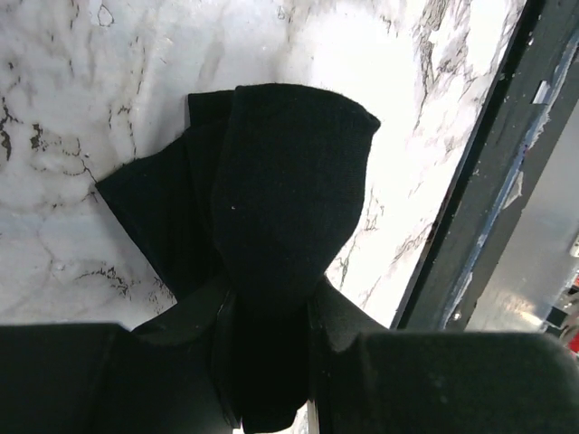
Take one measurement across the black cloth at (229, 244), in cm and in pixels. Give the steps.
Actual size ≈ 6.9 cm
Opposite edges: (112, 210), (324, 272)
Size in pixels = √((324 - 112)² + (272 - 210)²) = 221 px
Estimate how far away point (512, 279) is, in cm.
41.8
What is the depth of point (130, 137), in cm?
11.0
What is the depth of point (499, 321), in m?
0.465
